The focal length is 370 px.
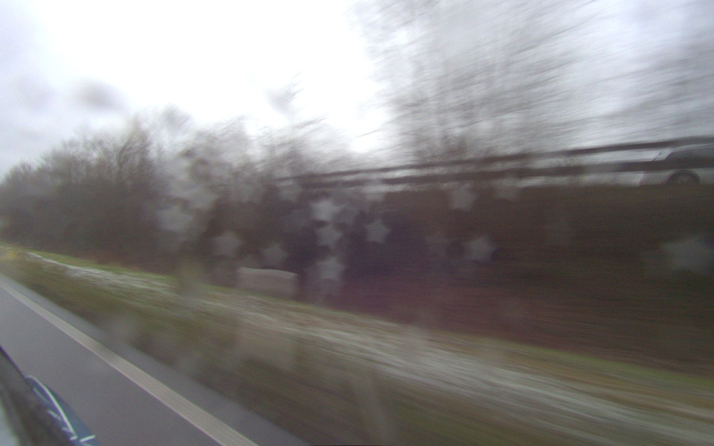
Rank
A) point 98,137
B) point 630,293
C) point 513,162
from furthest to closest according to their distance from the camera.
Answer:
1. point 98,137
2. point 513,162
3. point 630,293

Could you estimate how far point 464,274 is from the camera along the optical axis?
865 centimetres

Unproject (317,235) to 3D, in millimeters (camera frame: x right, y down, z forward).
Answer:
(-1056, 404, 11317)

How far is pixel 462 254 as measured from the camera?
30.1 feet

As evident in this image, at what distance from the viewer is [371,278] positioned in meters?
10.1

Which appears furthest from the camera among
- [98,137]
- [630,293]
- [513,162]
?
[98,137]

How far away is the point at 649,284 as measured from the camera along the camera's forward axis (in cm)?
642

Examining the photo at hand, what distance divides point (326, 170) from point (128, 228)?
61.9 ft

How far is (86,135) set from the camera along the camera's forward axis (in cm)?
2815

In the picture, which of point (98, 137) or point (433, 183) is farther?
point (98, 137)

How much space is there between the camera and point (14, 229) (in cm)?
4924

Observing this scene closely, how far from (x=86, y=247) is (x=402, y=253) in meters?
27.6

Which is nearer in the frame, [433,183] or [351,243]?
[433,183]

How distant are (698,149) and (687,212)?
184 cm

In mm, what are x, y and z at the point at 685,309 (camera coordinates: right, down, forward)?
(5337, 1361, 5936)

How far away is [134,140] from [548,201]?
107 feet

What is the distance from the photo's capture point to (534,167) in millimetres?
8245

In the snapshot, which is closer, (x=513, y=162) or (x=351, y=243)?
(x=513, y=162)

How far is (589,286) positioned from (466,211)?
3145 millimetres

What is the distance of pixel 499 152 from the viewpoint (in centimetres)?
826

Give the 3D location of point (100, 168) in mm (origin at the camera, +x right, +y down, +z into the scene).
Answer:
(-21028, -4349, 31043)

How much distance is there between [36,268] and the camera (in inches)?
567

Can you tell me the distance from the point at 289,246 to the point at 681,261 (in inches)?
371
